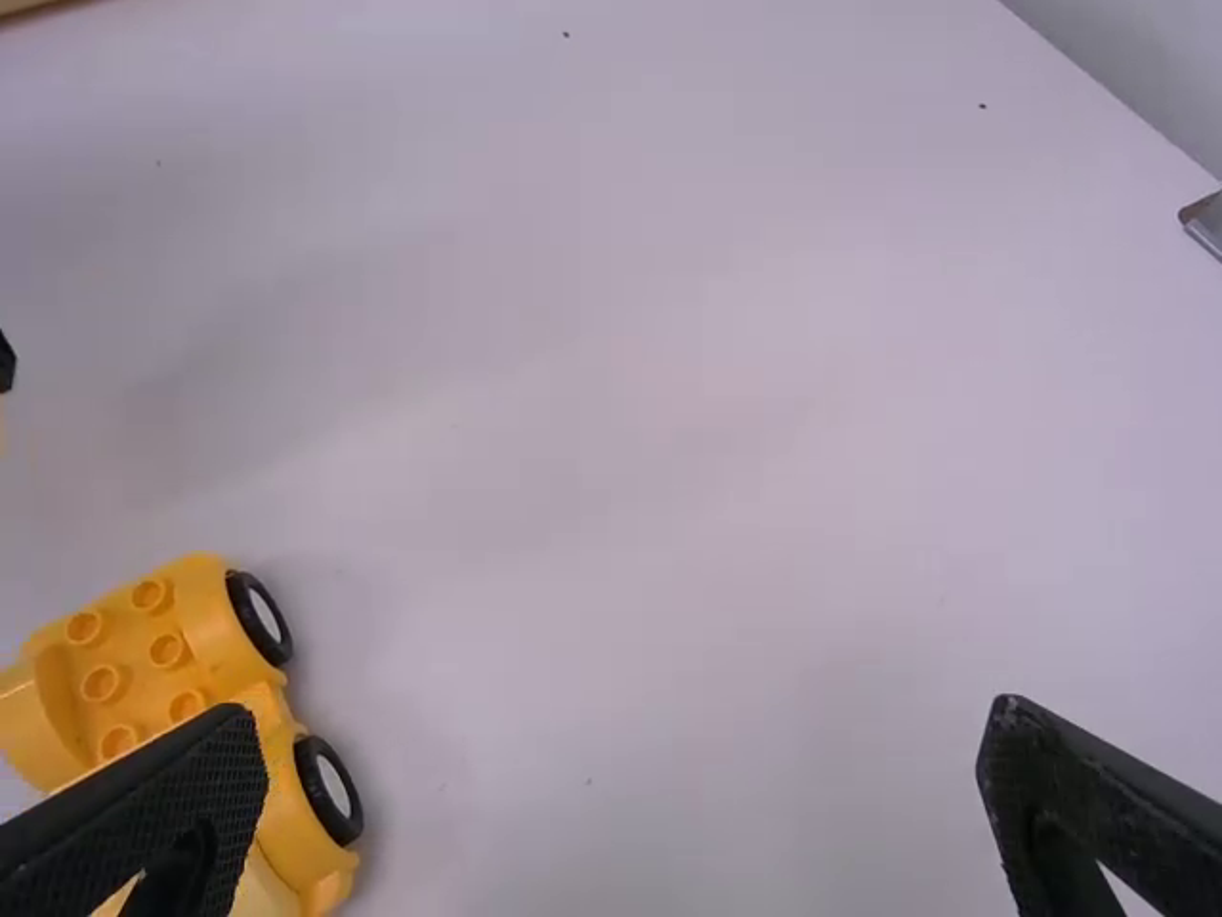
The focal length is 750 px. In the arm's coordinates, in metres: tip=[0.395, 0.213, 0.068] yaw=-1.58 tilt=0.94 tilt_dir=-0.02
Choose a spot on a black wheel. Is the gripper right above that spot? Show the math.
Black wheel: at (329, 784)
Going straight down, the gripper lands at: (616, 800)
Gap right in the image ≈ -0.068 m
Gap up in the image ≈ 0.003 m
Image right, in the arm's axes = (cos(yaw), sin(yaw)) = (cos(-1.58), sin(-1.58)) = (-0.009, -1.000)
Image up, in the arm's axes = (-sin(yaw), cos(yaw)) = (1.000, -0.009)
Move = gap right × image right + gap up × image up = -0.068 × (-0.009, -1.000) + 0.003 × (1.000, -0.009) = (0.004, 0.068) m
New position = tip + move = (0.395, 0.213) + (0.004, 0.068) = (0.399, 0.281) m
Length of the move = √(0.004² + 0.068²) = 0.068 m
Lined up (within 0.02 m)? 0.068 ≥ 0.02, so no
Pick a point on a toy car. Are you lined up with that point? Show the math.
Toy car: at (188, 639)
Going straight down, the gripper lands at: (616, 800)
Gap right in the image ≈ -0.101 m
Gap up in the image ≈ 0.034 m
Image right, in the arm's axes = (cos(yaw), sin(yaw)) = (cos(-1.58), sin(-1.58)) = (-0.009, -1.000)
Image up, in the arm's axes = (-sin(yaw), cos(yaw)) = (1.000, -0.009)
Move = gap right × image right + gap up × image up = -0.101 × (-0.009, -1.000) + 0.034 × (1.000, -0.009) = (0.035, 0.101) m
New position = tip + move = (0.395, 0.213) + (0.035, 0.101) = (0.430, 0.314) m
Length of the move = √(0.035² + 0.101²) = 0.107 m
Lined up (within 0.02 m)? 0.107 ≥ 0.02, so no
